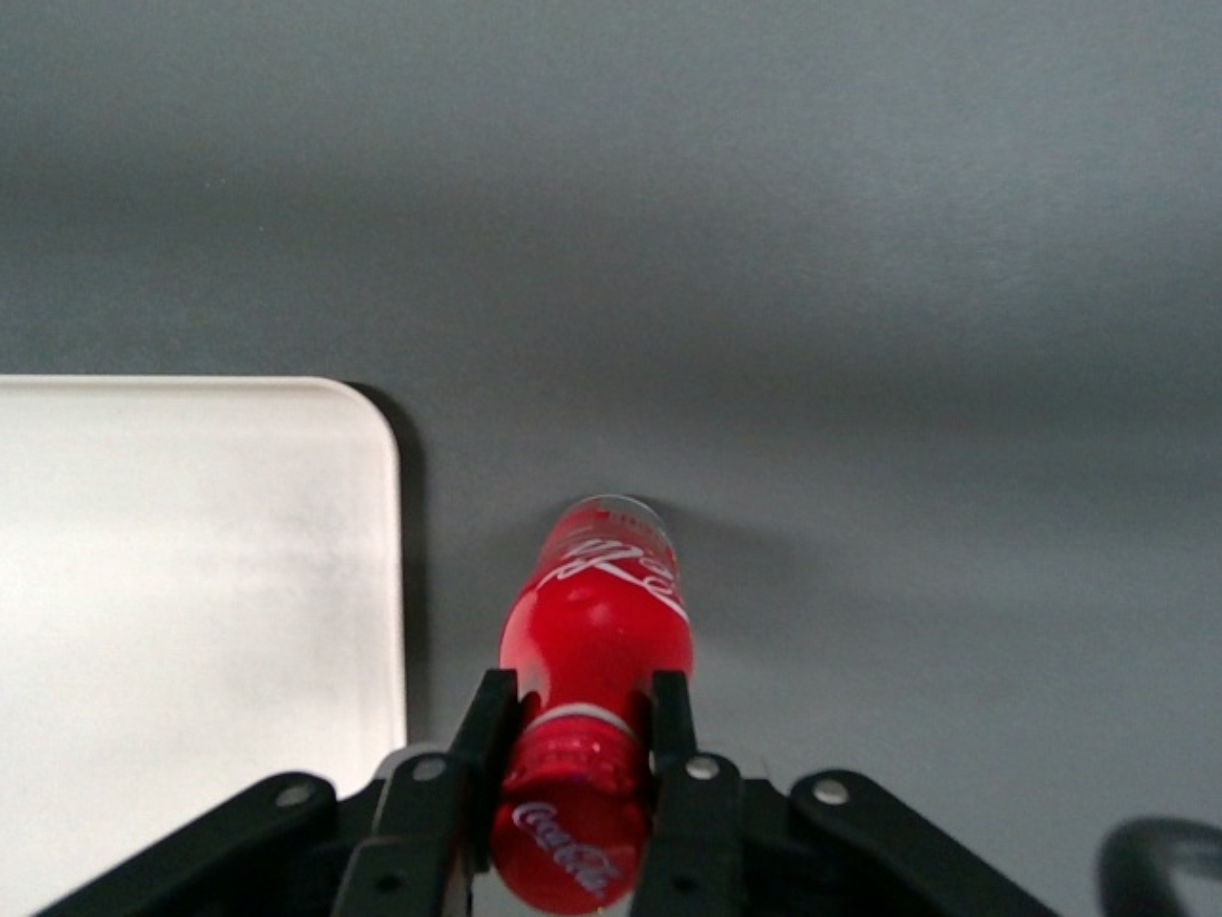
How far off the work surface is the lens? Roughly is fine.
~30 centimetres
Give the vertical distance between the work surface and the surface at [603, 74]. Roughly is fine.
~0 centimetres
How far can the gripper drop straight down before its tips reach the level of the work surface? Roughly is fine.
~15 centimetres
